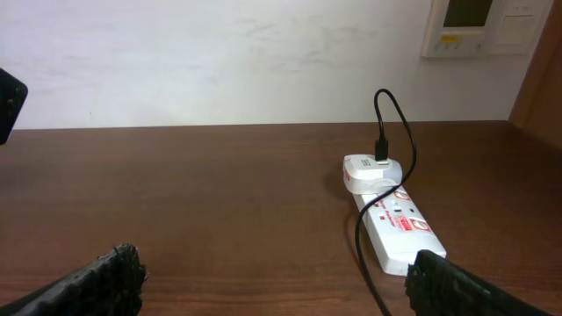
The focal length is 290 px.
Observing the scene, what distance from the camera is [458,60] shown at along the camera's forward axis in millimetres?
575

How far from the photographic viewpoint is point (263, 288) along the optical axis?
27.5cm

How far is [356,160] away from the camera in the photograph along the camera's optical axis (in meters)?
0.37

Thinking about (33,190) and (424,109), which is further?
(424,109)

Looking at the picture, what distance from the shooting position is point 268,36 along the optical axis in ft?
1.78

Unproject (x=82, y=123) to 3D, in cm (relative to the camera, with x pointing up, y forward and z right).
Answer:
(7.3, 61.0, -42.3)

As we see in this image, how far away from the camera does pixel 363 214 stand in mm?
343

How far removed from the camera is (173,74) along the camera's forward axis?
22.40 inches

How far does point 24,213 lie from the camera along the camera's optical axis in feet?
1.22

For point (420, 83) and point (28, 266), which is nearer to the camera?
point (28, 266)

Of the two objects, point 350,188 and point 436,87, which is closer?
point 350,188

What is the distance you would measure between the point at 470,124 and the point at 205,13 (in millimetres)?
604

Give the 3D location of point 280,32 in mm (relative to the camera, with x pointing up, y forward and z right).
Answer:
(236, 539, 4)

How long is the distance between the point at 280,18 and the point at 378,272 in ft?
1.49

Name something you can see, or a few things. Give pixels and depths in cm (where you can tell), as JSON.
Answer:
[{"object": "white adapter", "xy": [371, 171], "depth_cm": 35.2}, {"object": "charger cable", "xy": [362, 254]}, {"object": "wall panel", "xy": [479, 25], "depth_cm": 53.5}]

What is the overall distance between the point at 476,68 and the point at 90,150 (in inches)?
30.77

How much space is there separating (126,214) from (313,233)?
242 mm

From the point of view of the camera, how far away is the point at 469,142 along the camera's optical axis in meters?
0.55
